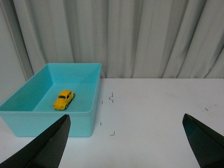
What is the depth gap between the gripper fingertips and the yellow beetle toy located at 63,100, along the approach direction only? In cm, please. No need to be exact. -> 31 centimetres
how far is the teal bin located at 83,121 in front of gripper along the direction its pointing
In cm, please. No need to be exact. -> 18 centimetres
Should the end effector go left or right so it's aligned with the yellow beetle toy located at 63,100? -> left
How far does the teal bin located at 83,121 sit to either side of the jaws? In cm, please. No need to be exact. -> left by 8 centimetres
